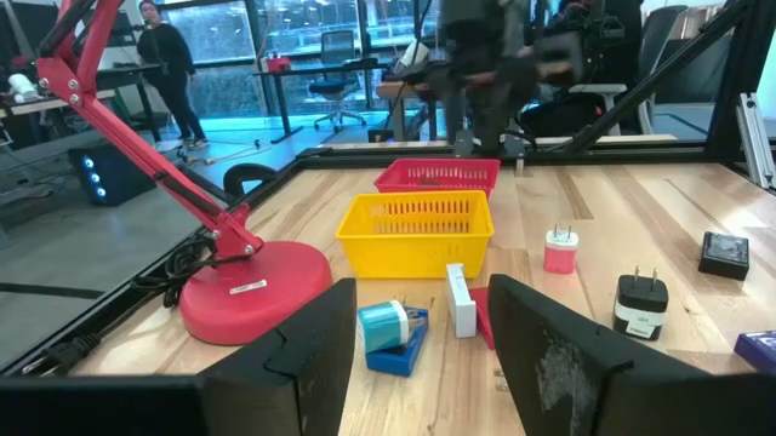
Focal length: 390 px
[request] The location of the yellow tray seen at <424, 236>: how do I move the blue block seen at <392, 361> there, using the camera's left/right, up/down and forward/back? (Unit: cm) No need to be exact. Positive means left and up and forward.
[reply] [-3, 9, 7]
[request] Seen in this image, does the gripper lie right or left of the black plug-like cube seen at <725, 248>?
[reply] left
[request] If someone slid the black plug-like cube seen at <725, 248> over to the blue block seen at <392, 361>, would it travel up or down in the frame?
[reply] down
